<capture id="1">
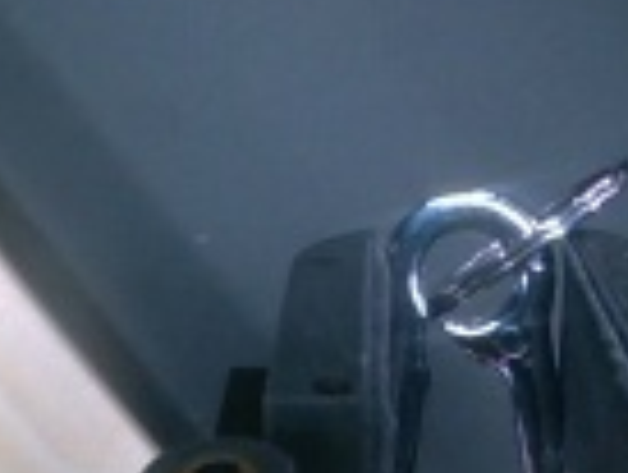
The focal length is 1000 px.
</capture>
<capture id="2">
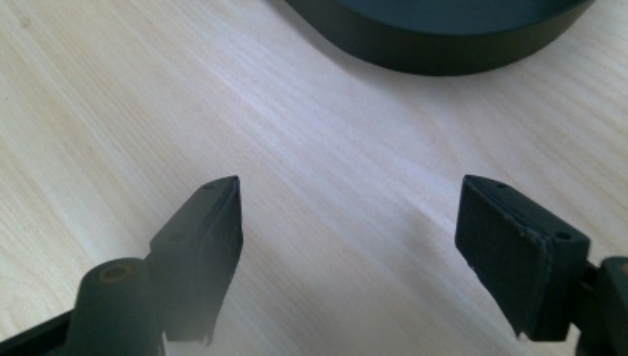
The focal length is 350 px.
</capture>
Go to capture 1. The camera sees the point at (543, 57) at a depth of 0.17 meters.
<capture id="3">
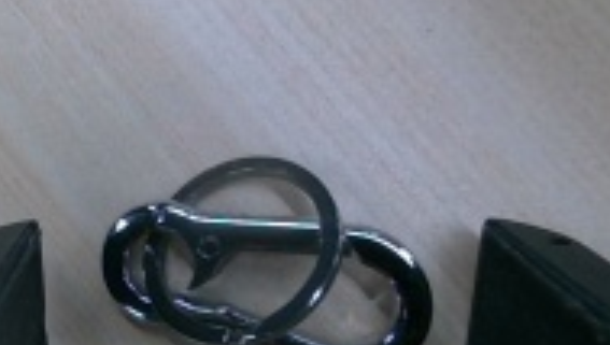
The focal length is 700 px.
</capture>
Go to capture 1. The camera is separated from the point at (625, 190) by 0.16 meters.
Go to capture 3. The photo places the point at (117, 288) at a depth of 0.10 meters.
